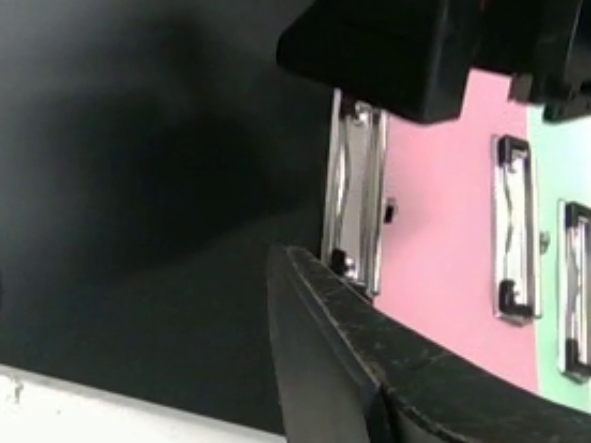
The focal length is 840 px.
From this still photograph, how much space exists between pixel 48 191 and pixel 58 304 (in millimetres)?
38

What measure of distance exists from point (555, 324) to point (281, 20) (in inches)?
8.47

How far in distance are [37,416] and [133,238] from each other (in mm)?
69

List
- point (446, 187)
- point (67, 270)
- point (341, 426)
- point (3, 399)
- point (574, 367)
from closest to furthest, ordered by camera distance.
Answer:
point (341, 426) → point (3, 399) → point (67, 270) → point (446, 187) → point (574, 367)

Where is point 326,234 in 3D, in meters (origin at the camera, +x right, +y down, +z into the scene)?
(0.012, 0.005, 0.356)

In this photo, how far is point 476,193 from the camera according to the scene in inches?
17.17

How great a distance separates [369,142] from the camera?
388mm

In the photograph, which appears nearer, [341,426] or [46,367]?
[341,426]

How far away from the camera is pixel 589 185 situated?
1.701 ft

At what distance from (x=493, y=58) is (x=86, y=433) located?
17.6cm

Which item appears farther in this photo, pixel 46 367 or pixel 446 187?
pixel 446 187

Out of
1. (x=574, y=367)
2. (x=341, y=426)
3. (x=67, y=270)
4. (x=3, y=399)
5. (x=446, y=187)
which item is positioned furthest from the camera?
(x=574, y=367)

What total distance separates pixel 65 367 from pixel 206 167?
9.6cm

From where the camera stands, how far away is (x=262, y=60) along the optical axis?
35.4 cm

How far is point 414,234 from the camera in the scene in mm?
396

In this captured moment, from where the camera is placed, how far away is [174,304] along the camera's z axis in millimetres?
296

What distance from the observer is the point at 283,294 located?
13.2 cm

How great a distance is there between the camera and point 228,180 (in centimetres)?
32.6

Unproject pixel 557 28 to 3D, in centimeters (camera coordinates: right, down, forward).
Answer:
(7.4, -5.6, 25.1)

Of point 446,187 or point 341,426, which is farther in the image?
point 446,187

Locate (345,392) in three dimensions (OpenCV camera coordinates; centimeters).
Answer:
(0.5, 1.8, 9.0)

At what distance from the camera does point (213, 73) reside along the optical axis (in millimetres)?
332

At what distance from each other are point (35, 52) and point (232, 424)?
0.149 metres
